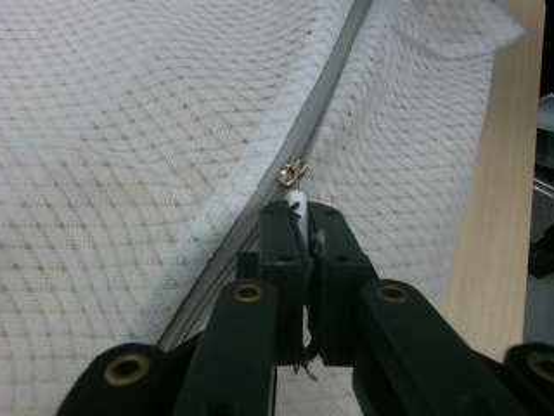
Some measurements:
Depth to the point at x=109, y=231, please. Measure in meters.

0.136

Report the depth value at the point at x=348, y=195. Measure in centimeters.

16.6

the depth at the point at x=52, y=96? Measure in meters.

0.163

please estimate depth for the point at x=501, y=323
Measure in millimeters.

160

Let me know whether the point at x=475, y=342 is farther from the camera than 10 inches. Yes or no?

No.

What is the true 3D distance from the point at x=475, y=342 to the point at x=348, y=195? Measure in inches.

3.1

